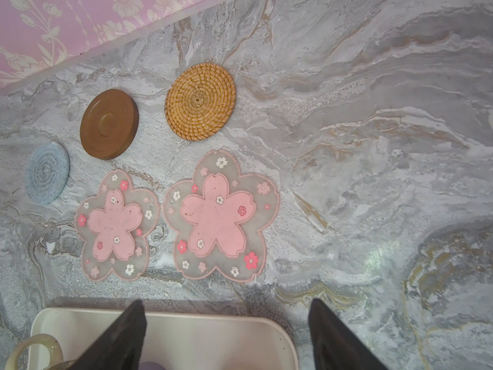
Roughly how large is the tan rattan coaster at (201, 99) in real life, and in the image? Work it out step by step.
Physical size ≈ 10.6 cm
Edge pixels: (178, 135), (223, 68)
Size in pixels = √((223 − 178)² + (135 − 68)²) = 81 px
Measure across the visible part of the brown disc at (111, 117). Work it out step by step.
Physical size ≈ 10.7 cm
Edge pixels: (94, 156), (124, 92)
Size in pixels = √((124 − 94)² + (156 − 92)²) = 71 px
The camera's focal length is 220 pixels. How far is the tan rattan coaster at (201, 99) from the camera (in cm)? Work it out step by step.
Distance = focal length × physical size / size in pixels = 220 × 10.6 / 81 = 28.8 cm
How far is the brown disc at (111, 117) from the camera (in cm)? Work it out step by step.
Distance = focal length × physical size / size in pixels = 220 × 10.7 / 71 = 33.2 cm
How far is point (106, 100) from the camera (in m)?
0.357
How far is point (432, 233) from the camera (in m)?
0.203
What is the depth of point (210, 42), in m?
0.320
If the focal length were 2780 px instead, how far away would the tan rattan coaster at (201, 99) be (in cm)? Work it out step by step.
Distance = focal length × physical size / size in pixels = 2780 × 10.6 / 81 = 363.8 cm
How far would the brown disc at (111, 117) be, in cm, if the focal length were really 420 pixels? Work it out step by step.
Distance = focal length × physical size / size in pixels = 420 × 10.7 / 71 = 63.3 cm
